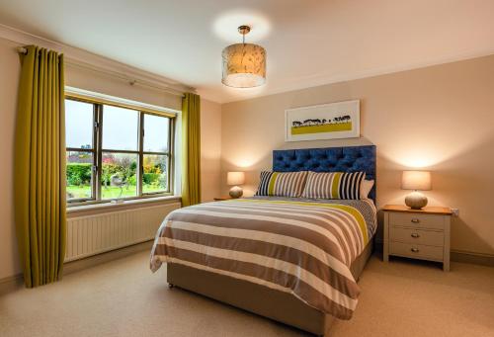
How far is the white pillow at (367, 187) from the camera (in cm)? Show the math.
Opposite edges: (368, 179), (365, 198)
Real span: about 23.3 cm
Apparent span = sqrt((368 - 365)^2 + (198 - 179)^2) = 19 px
Focal length: about 270 px
Depth = focal length * real span / apparent span = 270 * 23.3 / 19 = 331.1 cm
